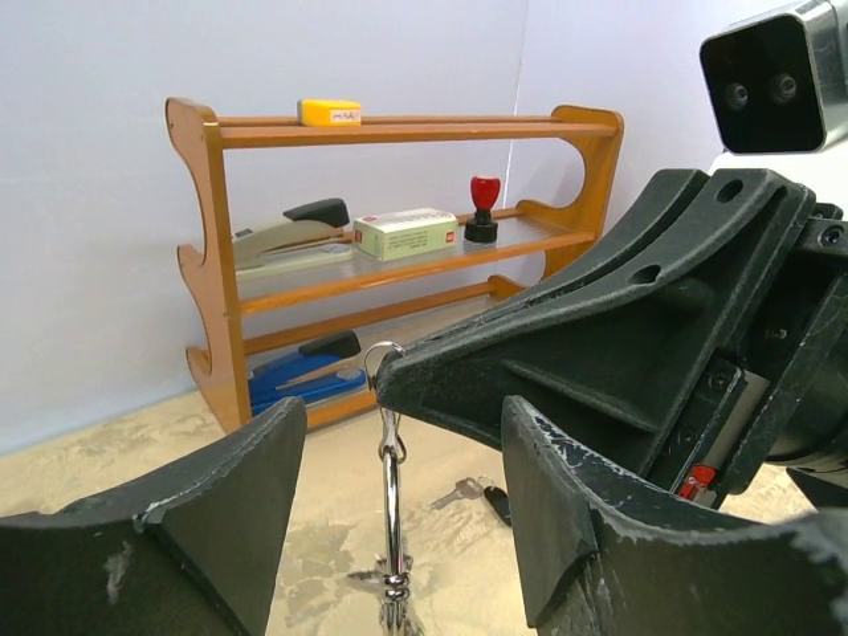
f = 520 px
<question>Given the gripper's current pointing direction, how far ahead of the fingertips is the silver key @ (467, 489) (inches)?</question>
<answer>5 in</answer>
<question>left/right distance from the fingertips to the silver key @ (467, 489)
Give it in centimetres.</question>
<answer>4 cm right</answer>
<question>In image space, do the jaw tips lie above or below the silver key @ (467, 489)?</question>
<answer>above</answer>
